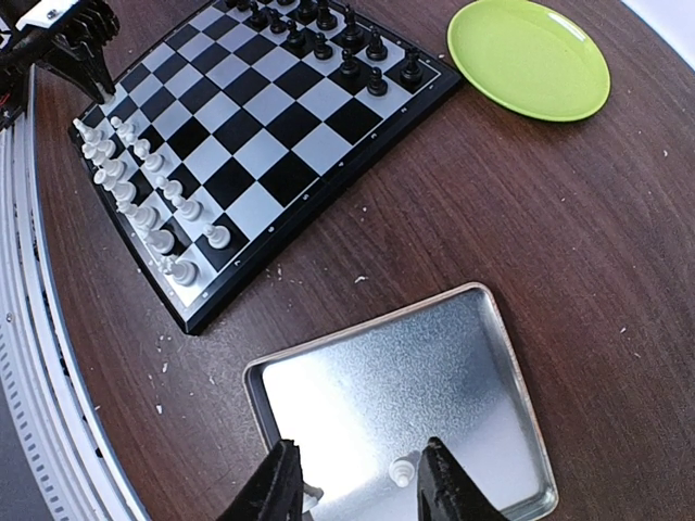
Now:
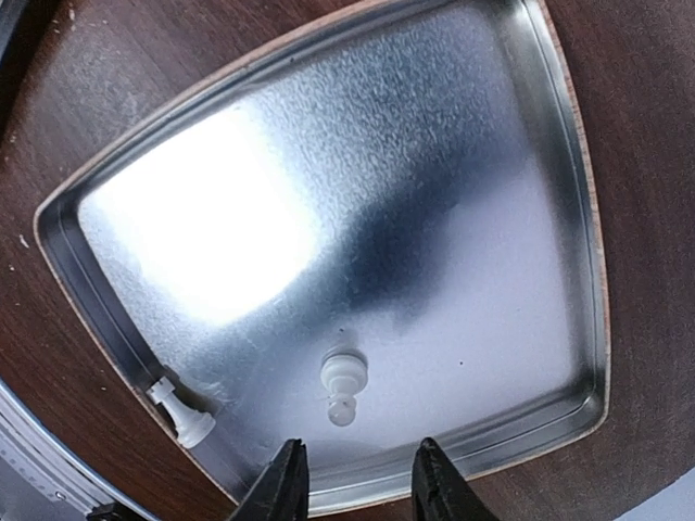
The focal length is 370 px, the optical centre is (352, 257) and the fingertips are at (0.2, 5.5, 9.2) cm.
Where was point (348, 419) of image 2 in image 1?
[406, 485]
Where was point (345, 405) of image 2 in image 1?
[404, 475]
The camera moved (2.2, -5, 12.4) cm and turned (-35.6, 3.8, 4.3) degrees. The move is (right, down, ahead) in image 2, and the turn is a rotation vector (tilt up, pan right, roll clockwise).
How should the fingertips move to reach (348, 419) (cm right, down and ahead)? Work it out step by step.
In image 1: (406, 485)
Lens distortion: too large to triangulate
Depth ≈ 10.4 cm
Right of the camera ≈ -0.1 cm
Down from the camera ≈ 4.9 cm
Offset = (right, down, depth) - fingertips = (-0.1, 4.9, 10.4) - (0.2, 5.5, 9.2) = (-0.3, -0.6, 1.2) cm
Between the fingers? maybe
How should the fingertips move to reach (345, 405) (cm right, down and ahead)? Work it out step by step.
In image 1: (404, 475)
Lens distortion: too large to triangulate
Depth ≈ 10.6 cm
Right of the camera ≈ -0.2 cm
Down from the camera ≈ 4.5 cm
Offset = (right, down, depth) - fingertips = (-0.2, 4.5, 10.6) - (0.2, 5.5, 9.2) = (-0.4, -1.0, 1.4) cm
Between the fingers? no
